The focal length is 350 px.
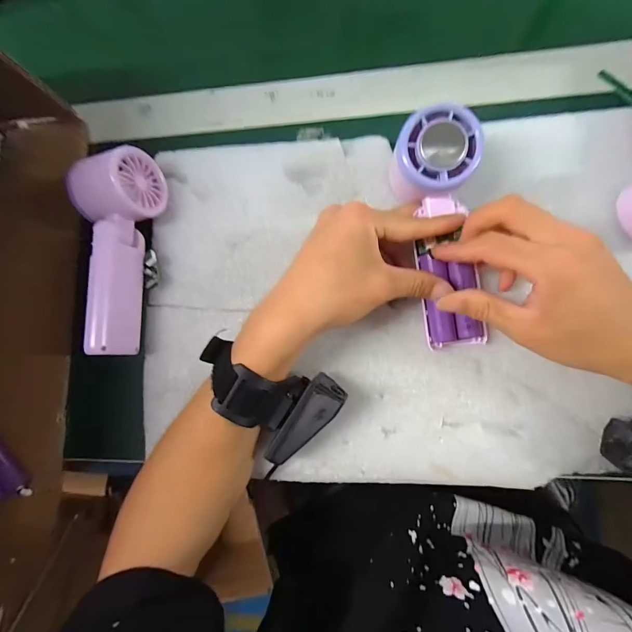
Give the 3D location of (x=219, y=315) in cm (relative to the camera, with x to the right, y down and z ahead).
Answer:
(-8.2, 0.0, 29.4)

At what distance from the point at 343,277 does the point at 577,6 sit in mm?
746

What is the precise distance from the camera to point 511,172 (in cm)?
28.1

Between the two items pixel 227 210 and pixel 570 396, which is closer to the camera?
pixel 570 396

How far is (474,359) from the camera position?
0.882 ft

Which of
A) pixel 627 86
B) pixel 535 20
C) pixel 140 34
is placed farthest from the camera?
pixel 535 20

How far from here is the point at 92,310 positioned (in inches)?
10.41

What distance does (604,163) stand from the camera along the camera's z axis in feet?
0.866

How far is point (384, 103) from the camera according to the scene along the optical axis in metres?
0.304

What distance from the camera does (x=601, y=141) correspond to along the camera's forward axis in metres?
0.266

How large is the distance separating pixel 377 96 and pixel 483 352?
0.768 ft

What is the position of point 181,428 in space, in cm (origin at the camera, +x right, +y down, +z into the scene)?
(-9.3, 7.7, 24.0)

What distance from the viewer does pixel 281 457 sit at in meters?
0.252

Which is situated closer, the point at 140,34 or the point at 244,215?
the point at 244,215

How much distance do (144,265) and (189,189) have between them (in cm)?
7.8

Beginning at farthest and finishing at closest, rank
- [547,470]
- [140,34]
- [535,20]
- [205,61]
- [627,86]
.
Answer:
[535,20] > [205,61] > [140,34] > [627,86] > [547,470]

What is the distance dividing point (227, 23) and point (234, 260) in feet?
1.297

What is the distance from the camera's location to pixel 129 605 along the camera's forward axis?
20.8 cm

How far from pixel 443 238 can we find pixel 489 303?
0.205ft

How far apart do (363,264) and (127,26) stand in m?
0.417

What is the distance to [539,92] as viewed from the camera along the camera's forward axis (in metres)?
0.289

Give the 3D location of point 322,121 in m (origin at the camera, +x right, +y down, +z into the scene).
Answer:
(0.006, -0.174, 0.313)

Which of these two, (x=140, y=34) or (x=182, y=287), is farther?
(x=140, y=34)
